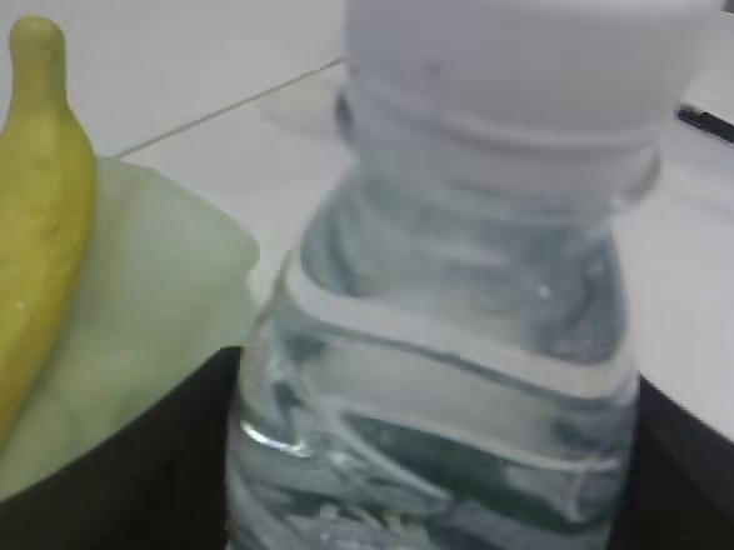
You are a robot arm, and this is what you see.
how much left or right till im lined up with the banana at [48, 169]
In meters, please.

Something like 0.119 m to the left.

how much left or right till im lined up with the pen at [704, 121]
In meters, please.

Something like 0.219 m to the right.

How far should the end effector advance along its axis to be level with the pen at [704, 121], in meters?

Around 0.354 m forward.

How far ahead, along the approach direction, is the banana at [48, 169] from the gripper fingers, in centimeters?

The banana at [48, 169]: 9.6 cm.

